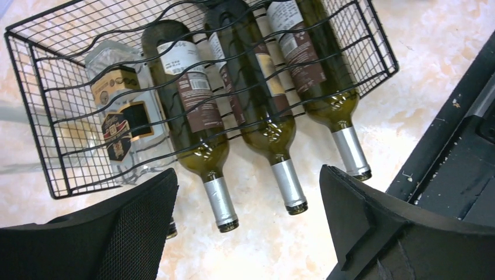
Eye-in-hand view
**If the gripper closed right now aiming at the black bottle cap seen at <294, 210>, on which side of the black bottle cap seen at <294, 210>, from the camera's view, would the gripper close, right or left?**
left

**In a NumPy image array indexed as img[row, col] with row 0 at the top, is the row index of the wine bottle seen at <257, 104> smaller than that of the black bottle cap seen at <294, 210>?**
yes

